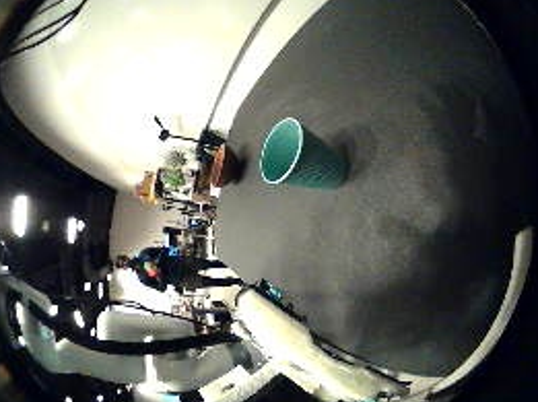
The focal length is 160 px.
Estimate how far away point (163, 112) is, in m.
1.05
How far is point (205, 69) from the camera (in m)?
0.70
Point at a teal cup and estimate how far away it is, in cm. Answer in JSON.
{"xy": [301, 170], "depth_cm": 16.3}
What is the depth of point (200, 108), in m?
1.04
